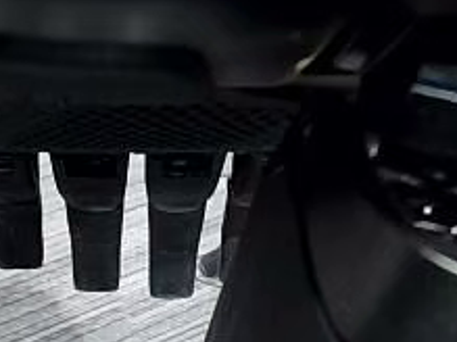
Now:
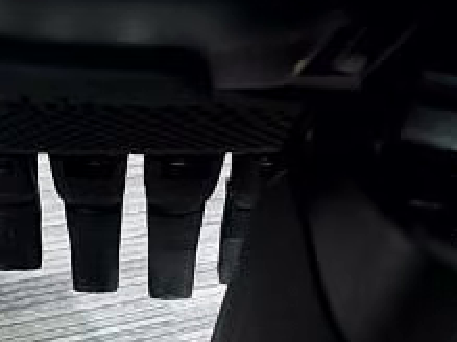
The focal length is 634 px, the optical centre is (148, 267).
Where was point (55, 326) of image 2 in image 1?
[7, 333]
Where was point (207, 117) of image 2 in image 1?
on the gripper
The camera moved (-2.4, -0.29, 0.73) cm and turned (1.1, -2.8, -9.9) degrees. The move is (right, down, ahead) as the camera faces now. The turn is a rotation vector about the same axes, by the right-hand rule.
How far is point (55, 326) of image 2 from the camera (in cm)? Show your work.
Match in image 1: (7, 333)
Lens distortion: small
Corrected for the turn = (7, 333) rotated by (-1.1, 2.8, 9.9) degrees = (29, 322)
Shift in x = 29 - 55 = -26 px
Pixels from centre = 29 - 148 = -119 px
Depth = (focal length · move right - pixels from centre · move ahead) / shift = (634 · (-2.4) - (-119) · 0.73) / (-26) = (-1521.6 - (-86.87)) / (-26) = -1434.73 / (-26) = 55.2 cm
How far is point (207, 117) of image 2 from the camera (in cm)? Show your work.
Match in image 1: it moves with the camera, so can't triangulate
Depth by eye ≈ 7.6 cm
